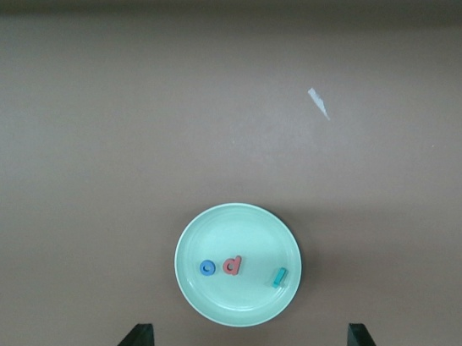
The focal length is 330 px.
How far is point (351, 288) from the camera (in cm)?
52.7
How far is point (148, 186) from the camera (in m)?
0.526
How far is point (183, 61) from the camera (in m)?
0.498
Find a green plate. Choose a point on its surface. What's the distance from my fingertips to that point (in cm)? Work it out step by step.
Where the fingertips would meet: at (251, 330), depth ~ 16.4 cm
Green plate: at (228, 232), depth ~ 52.4 cm
Ahead = object depth - fingertip depth = 52.4 - 16.4 = 36.0 cm
Right of the fingertips ~ -6.1 cm
Down from the fingertips ~ -2.2 cm
Distance = sqrt(ahead**2 + right**2 + down**2) = sqrt(36.0**2 + (-6.1)**2 + (-2.2)**2) = 36.6 cm
